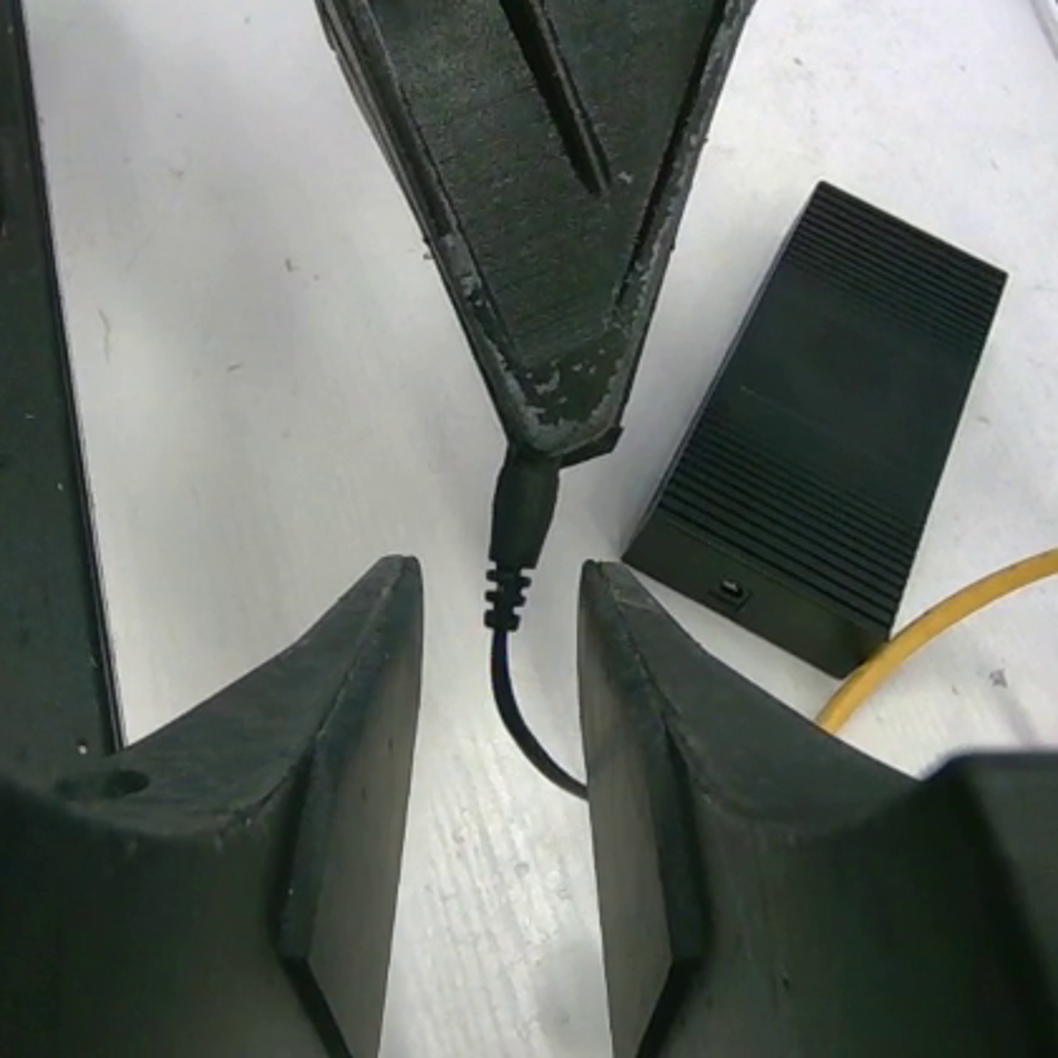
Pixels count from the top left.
Pulled directly away from the camera, would the small black ribbed switch located at (824, 454) lead the way ahead of the small black barrel plug located at (525, 512)? -> yes
Of the small black barrel plug located at (525, 512) or the small black ribbed switch located at (824, 454), which one would someone be wrong to call the one on the right in this photo? -> the small black barrel plug
With pixel x increasing to the right, is the image centre's x minus the small black ribbed switch located at (824, 454)'s x-coordinate positive or negative? -> negative
Suppose a laser rangefinder on the camera measures both. Which reflection returns later, the small black ribbed switch located at (824, 454) or the small black barrel plug located at (525, 512)? -> the small black ribbed switch
